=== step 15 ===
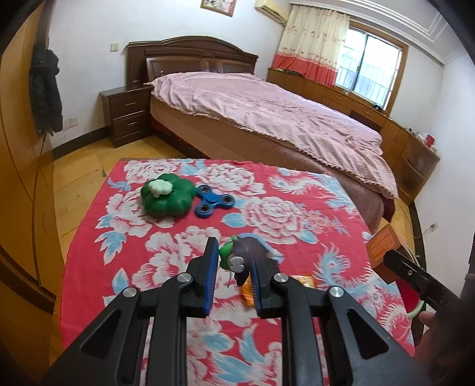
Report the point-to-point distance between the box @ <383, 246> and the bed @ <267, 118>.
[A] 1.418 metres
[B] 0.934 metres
B
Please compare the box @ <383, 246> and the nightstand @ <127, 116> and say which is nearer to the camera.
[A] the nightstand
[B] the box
B
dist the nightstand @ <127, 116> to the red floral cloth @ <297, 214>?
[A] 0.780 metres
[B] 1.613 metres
B
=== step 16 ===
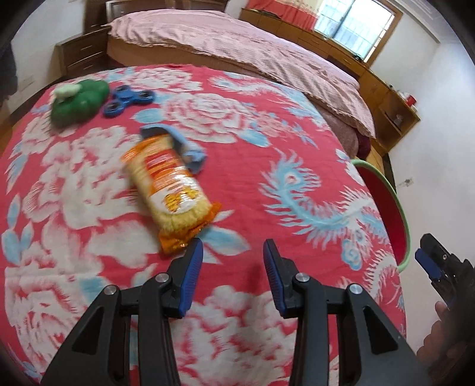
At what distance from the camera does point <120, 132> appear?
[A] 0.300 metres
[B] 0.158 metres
B
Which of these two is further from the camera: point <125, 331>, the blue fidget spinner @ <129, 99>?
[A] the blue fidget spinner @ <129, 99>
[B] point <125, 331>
A
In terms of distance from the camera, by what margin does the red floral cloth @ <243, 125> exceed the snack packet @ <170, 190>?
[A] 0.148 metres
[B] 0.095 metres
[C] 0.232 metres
B
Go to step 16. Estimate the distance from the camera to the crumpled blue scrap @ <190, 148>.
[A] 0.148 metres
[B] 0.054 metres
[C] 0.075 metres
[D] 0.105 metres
A
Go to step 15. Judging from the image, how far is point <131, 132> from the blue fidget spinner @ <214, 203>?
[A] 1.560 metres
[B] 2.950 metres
A
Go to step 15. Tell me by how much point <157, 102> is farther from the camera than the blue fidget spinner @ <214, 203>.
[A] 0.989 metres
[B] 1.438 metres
A
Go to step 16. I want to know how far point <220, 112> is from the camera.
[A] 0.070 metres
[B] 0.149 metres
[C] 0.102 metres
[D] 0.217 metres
D
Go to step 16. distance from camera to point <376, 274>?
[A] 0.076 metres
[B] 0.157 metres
B
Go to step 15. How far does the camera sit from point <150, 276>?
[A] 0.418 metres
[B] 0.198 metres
B
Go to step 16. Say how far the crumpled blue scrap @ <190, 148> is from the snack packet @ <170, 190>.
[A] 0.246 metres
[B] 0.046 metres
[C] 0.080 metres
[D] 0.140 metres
B
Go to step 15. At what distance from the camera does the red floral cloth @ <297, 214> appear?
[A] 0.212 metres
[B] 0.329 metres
B
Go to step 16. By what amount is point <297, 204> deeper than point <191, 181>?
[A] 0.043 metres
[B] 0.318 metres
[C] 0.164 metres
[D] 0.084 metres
A
